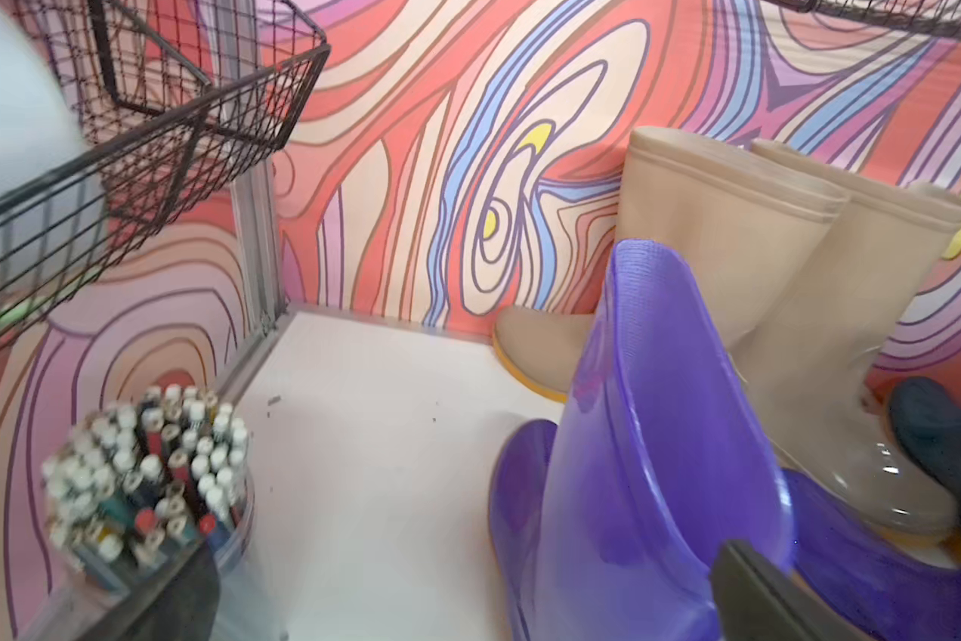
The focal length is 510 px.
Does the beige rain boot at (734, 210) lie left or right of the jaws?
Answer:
right
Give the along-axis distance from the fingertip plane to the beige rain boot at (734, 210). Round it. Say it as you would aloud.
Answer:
twelve inches
